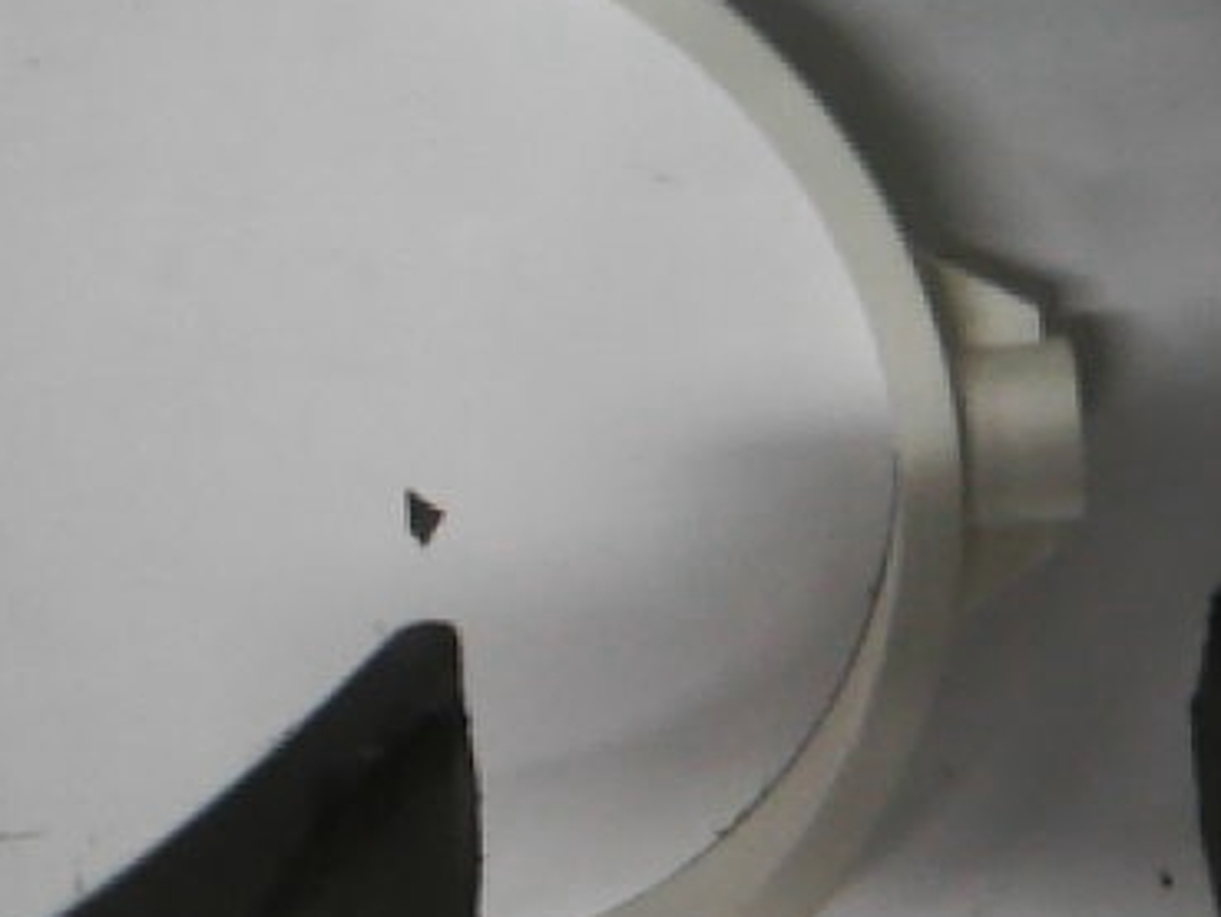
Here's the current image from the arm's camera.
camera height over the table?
It's 169mm up.

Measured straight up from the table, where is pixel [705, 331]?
Its height is 0mm.

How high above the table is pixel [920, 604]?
It's 19mm up.

